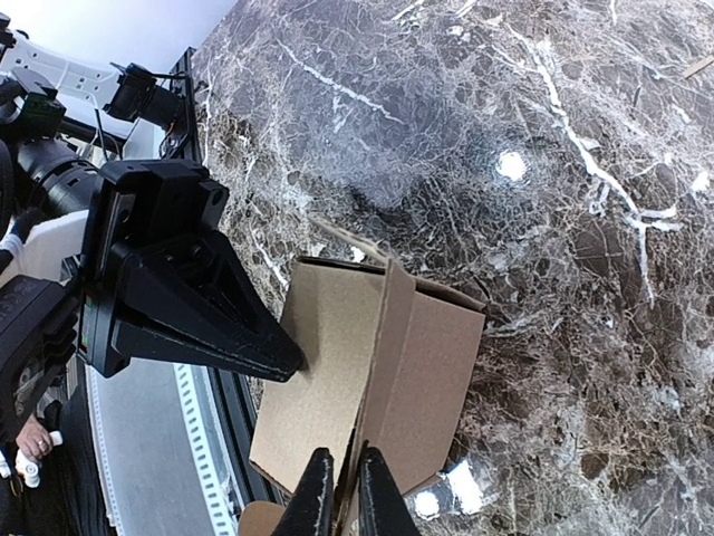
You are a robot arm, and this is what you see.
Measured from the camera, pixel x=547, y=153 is 213 millimeters away.
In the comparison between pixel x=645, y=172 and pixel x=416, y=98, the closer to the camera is pixel x=645, y=172.
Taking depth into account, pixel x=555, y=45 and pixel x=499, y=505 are 310 millimeters apart.
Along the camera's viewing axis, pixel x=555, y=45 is 216 millimeters out.
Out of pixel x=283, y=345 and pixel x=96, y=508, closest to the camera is pixel x=283, y=345.
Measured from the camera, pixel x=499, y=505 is 187 millimeters away.
